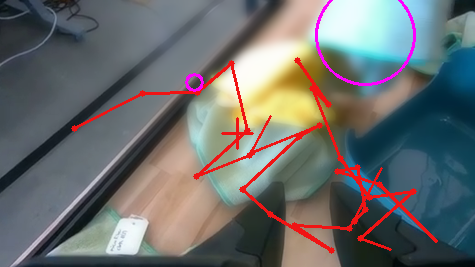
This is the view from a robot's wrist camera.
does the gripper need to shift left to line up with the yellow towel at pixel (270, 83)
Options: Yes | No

Yes

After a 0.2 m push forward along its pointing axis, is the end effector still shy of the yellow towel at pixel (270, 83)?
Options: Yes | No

Yes

